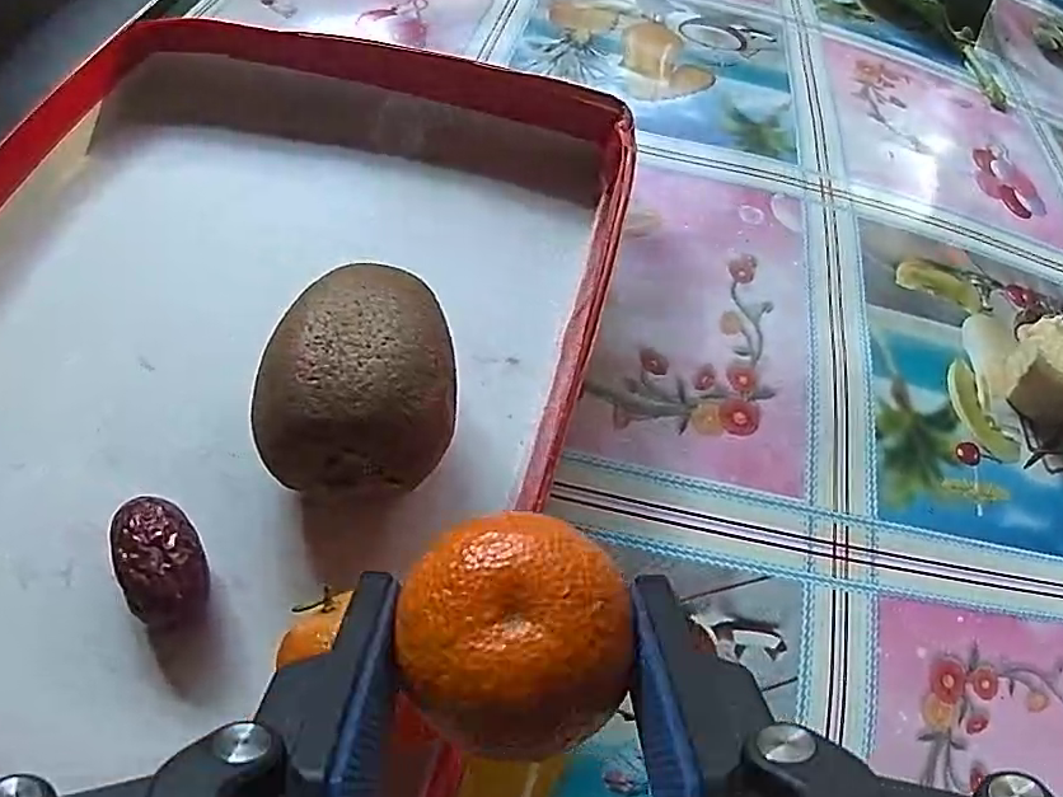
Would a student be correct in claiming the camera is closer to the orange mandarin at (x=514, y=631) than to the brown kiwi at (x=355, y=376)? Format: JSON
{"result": "yes"}

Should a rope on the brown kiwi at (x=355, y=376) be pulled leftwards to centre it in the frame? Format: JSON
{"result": "no"}

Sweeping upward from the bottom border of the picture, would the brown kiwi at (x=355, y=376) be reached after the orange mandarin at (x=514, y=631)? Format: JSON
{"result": "yes"}

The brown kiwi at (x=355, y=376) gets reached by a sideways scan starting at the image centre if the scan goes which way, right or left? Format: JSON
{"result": "left"}

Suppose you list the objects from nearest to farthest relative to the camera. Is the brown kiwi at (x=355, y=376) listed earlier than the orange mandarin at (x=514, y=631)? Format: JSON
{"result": "no"}

